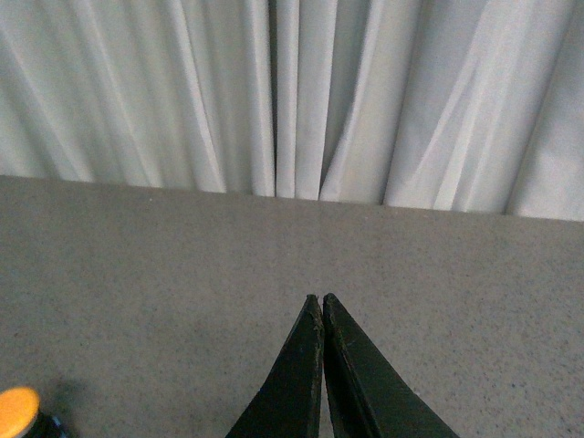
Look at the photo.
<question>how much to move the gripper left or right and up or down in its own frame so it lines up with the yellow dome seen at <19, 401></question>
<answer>19.9 cm left, 16.5 cm down</answer>
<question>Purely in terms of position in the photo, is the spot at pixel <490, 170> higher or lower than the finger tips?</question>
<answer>higher</answer>
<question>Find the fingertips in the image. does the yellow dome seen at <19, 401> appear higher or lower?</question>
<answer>lower</answer>
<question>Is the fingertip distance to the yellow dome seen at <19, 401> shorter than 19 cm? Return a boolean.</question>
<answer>false</answer>
